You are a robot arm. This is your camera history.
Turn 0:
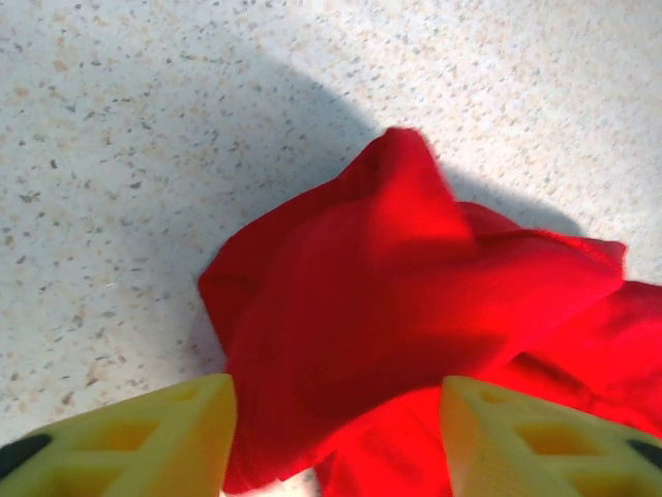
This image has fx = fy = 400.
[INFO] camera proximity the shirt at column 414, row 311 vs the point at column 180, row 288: the shirt at column 414, row 311
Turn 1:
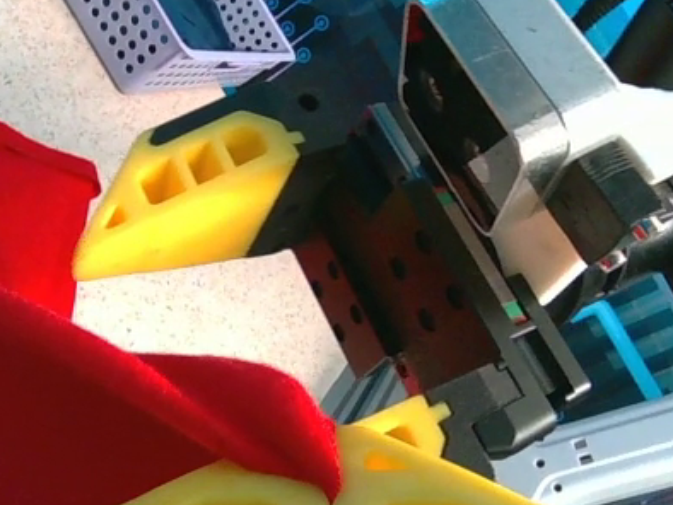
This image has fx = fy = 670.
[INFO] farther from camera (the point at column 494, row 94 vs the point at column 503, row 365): the point at column 503, row 365
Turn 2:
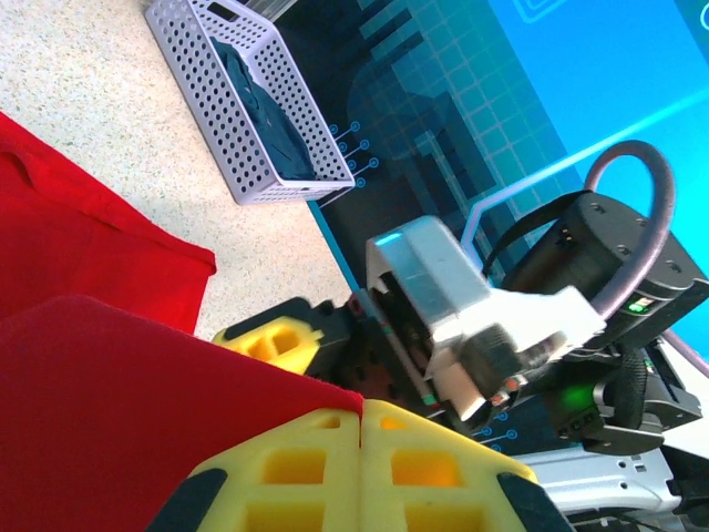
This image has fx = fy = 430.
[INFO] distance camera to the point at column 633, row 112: 599 mm
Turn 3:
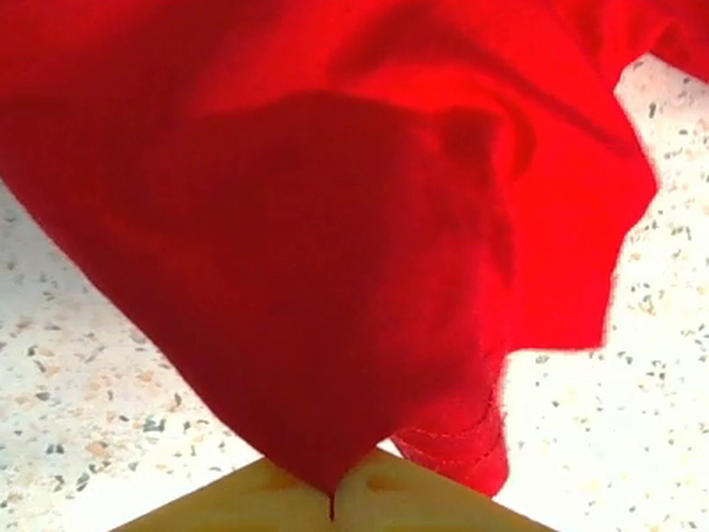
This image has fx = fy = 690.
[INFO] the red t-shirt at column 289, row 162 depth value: 168 mm
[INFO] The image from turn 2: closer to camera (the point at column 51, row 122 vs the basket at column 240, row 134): the point at column 51, row 122
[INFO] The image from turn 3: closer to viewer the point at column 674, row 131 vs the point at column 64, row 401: the point at column 64, row 401
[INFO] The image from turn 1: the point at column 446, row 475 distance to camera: 77 mm
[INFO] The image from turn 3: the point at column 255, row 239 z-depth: 165 mm
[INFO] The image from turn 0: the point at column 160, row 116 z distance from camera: 169 mm
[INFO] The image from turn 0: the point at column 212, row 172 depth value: 176 mm
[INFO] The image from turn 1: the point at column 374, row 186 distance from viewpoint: 190 mm
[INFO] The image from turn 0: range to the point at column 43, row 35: 153 mm
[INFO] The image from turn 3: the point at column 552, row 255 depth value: 198 mm
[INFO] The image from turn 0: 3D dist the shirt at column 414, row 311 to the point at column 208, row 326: 92 mm
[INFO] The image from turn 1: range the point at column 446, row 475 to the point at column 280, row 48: 744 mm
